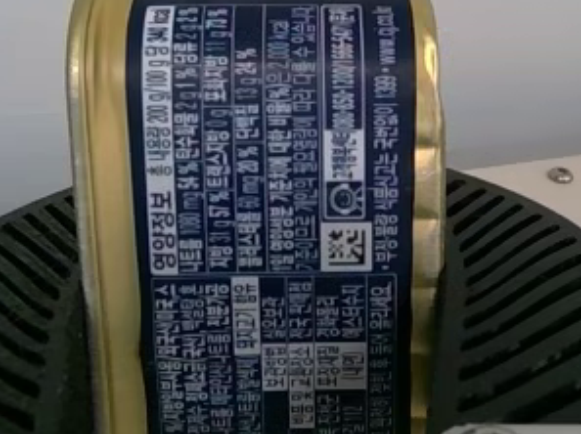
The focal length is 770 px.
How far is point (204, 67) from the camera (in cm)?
9.4
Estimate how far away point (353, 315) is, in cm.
10.1
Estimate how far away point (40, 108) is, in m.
0.386
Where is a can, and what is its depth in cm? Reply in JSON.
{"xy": [261, 173], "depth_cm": 9.7}
